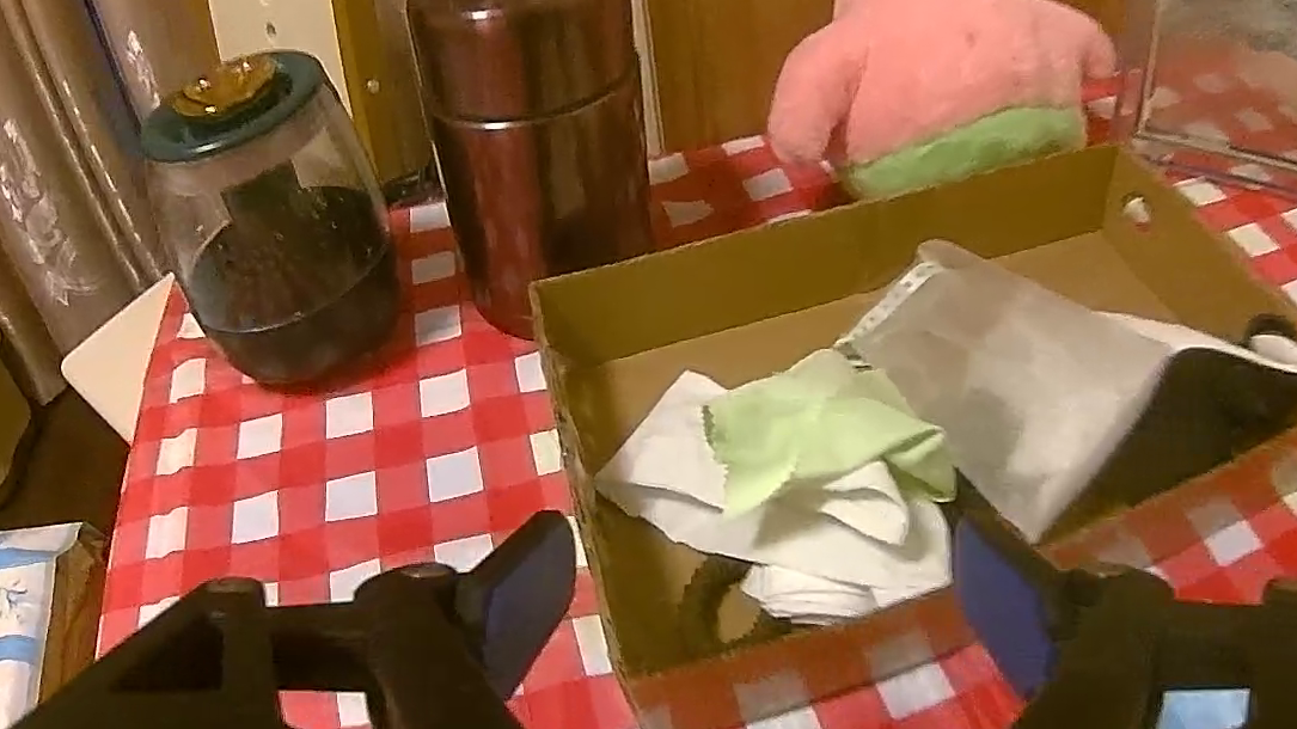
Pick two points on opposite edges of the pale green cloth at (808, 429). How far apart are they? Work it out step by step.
Real span: about 8.0 cm
Opposite edges: (707, 436), (925, 422)
Apparent span = sqrt((925 - 707)^2 + (436 - 422)^2) = 218 px
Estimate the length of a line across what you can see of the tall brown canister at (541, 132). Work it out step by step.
Real span: about 10.2 cm
Opposite edges: (437, 155), (641, 111)
Apparent span = sqrt((641 - 437)^2 + (155 - 111)^2) = 209 px
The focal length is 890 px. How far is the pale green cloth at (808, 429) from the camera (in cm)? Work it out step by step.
Distance = focal length * real span / apparent span = 890 * 8.0 / 218 = 32.7 cm
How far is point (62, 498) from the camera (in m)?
1.25
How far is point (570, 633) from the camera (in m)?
0.34
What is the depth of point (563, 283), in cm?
41.6
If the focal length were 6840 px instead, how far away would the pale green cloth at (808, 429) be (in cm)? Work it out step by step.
Distance = focal length * real span / apparent span = 6840 * 8.0 / 218 = 251.0 cm
